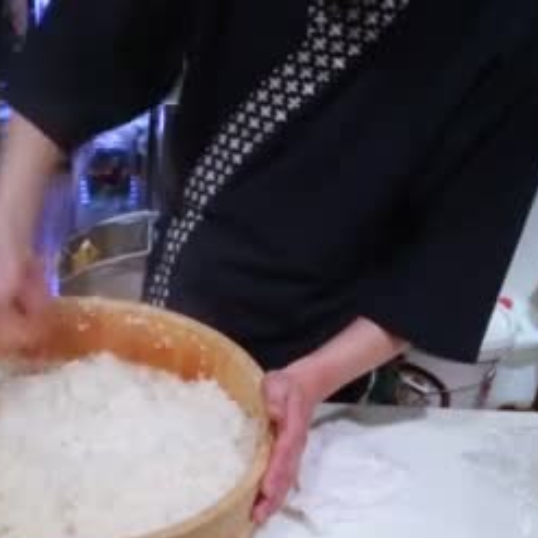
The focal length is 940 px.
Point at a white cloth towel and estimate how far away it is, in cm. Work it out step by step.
Location: (343, 478)
Edge pixels: (299, 517), (375, 447)
Apparent size = √((375 − 299)² + (517 − 447)²) = 103 px
Physical size ≈ 12.3 cm
Distance = focal length × physical size / apparent size = 940 × 12.3 / 103 = 112.3 cm
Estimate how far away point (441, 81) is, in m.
1.075
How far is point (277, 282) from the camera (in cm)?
127.3
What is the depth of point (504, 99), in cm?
105.6
